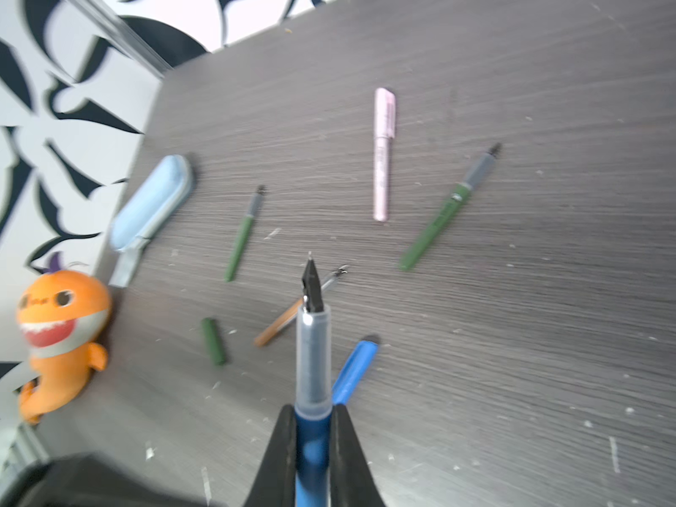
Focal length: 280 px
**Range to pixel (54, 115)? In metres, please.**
It's 0.50 metres away.

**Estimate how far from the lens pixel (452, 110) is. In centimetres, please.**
It's 28 centimetres away.

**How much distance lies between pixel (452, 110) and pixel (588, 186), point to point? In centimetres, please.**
About 13 centimetres.

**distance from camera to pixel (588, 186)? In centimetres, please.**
I'd say 21 centimetres.

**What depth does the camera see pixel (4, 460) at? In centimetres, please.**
Roughly 47 centimetres.

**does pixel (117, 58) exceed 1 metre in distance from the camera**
no

